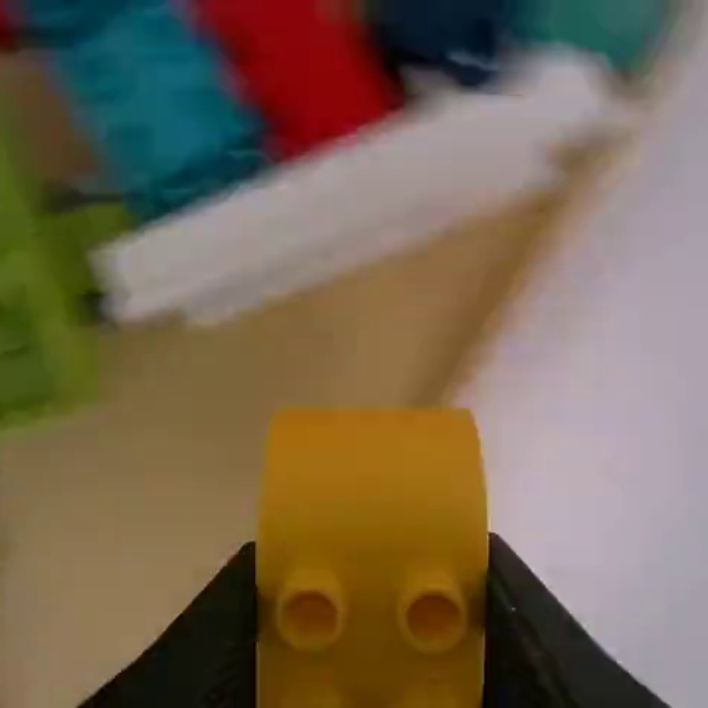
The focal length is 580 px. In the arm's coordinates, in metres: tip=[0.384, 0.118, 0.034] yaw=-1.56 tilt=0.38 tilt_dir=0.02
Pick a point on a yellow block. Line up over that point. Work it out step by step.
Yellow block: pixel (372, 494)
Spot straight below the gripper: (372, 568)
Error right in the image ≈ 0.000 m
Error up in the image ≈ 0.016 m
Image right, in the arm's axes = (cos(yaw), sin(yaw)) = (cos(-1.56), sin(-1.56)) = (0.011, -1.000)
Image up, in the arm's axes = (-sin(yaw), cos(yaw)) = (1.000, 0.011)
Move = error right * image right + error up * image up = 0.000 * (0.011, -1.000) + 0.016 * (1.000, 0.011) = (0.016, 0.000) m
New position = tip + move = (0.384, 0.118) + (0.016, 0.000) = (0.400, 0.118) m
Distance to move = sqrt(0.016^2 + 0.000^2) = 0.016 m
Lined up before moving (within 0.02 m)? 0.016 < 0.02, so yes
